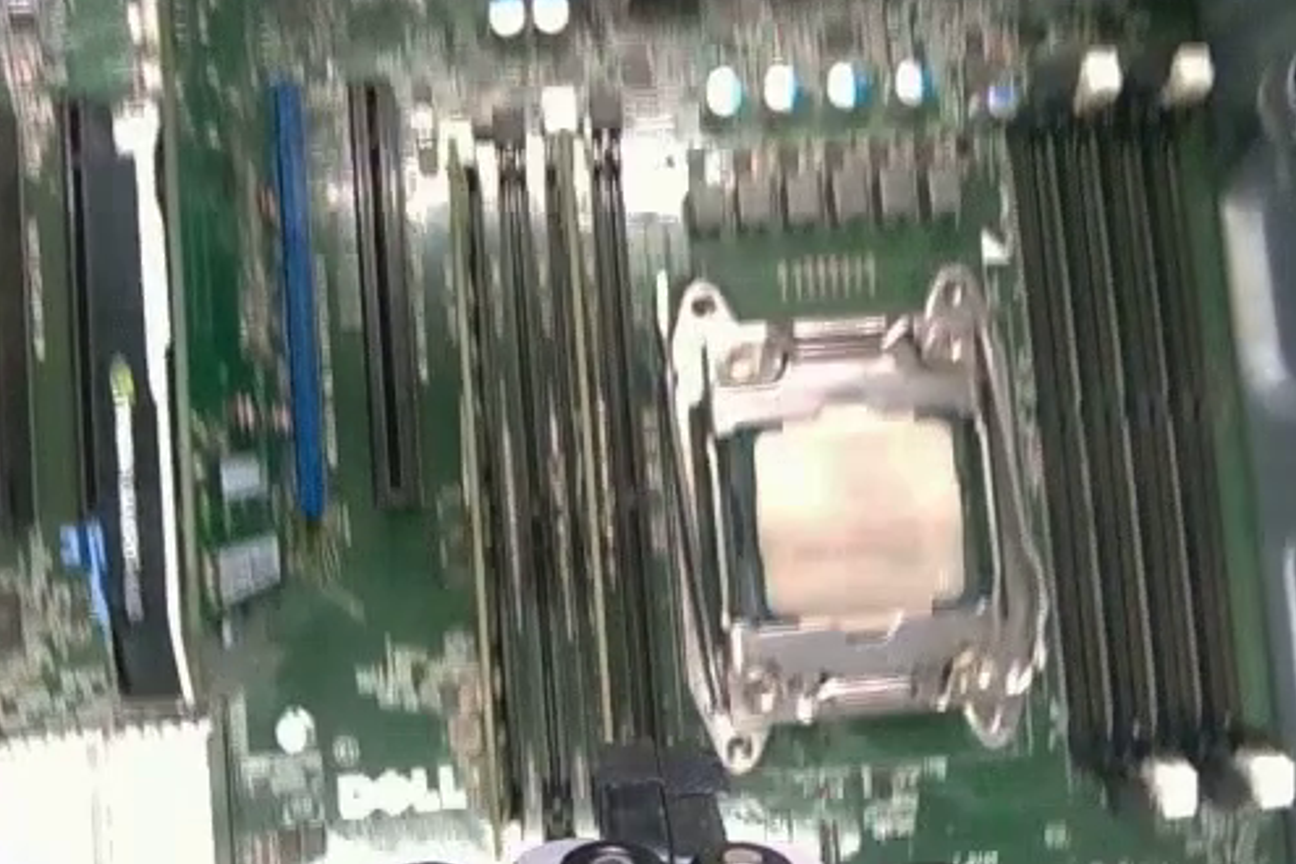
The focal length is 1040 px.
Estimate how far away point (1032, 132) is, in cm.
22.8
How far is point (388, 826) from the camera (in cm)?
21.6
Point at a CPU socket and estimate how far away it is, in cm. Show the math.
Position in the image: (860, 569)
Endpoints: (835, 320), (874, 716)
Apparent size = sqrt((874 - 835)**2 + (716 - 320)**2) = 398 px
True size ~ 8.4 cm
Depth = focal length * true size / apparent size = 1040 * 8.4 / 398 = 21.9 cm
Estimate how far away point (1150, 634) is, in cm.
22.4
